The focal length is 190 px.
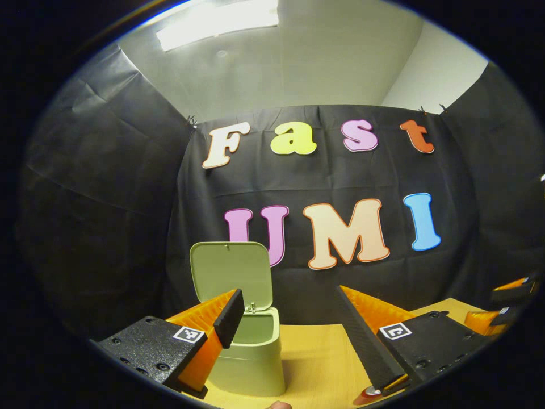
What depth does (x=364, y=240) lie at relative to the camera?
0.658 metres

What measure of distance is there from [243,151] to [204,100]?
183.5cm

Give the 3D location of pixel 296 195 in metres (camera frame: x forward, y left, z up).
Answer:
(0.782, -0.104, 0.046)

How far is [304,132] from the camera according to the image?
86.9 cm

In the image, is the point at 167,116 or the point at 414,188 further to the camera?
the point at 167,116

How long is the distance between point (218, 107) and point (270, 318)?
264.5 cm

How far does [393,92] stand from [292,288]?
7.632 feet

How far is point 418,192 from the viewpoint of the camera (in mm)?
636

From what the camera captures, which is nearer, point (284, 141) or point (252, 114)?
point (284, 141)

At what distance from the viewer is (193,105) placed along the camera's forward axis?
2.046 m

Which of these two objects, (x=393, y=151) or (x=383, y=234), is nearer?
(x=383, y=234)

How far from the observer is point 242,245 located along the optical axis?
1.285ft

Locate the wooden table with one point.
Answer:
(317, 352)

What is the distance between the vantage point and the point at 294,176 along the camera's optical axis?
812 mm

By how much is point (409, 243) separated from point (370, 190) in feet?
1.070

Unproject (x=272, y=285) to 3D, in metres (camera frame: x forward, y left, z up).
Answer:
(0.708, 0.005, -0.393)

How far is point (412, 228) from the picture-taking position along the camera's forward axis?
0.609m

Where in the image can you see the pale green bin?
(249, 358)

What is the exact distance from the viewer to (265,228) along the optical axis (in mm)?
778
